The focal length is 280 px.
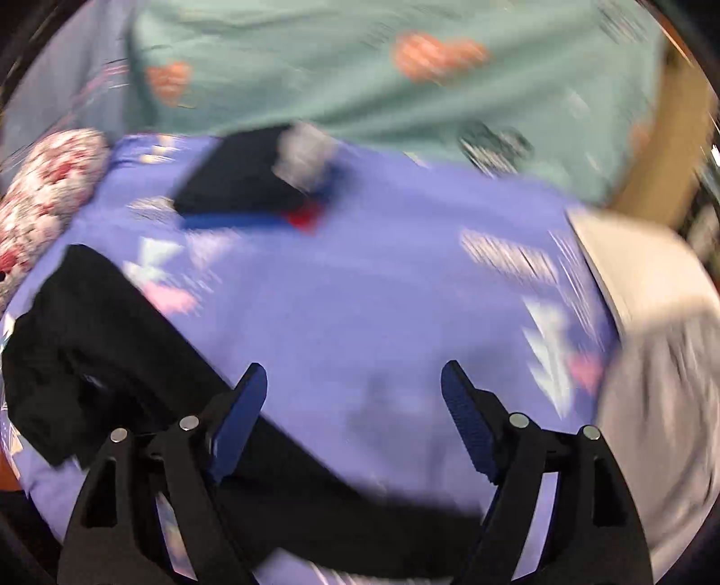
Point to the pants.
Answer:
(117, 360)

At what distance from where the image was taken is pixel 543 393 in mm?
265

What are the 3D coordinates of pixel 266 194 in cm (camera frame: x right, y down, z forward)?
(-11.7, -12.9, 32.8)

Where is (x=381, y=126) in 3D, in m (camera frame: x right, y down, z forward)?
(0.048, -0.330, 0.472)

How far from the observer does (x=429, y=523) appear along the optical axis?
17.7 centimetres

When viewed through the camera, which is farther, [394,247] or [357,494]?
[394,247]

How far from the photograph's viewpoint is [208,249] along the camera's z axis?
35.9cm

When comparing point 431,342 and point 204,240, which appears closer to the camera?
point 431,342

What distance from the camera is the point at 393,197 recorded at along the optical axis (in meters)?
0.424

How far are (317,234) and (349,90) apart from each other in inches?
12.07

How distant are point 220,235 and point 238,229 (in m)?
0.030

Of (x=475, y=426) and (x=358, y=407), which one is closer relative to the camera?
(x=475, y=426)

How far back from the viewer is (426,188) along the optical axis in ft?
1.436

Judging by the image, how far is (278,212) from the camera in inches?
14.04

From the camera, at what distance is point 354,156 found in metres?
0.469

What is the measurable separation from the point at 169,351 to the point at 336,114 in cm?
49.4

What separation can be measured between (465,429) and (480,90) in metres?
0.570

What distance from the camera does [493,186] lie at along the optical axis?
0.450 meters
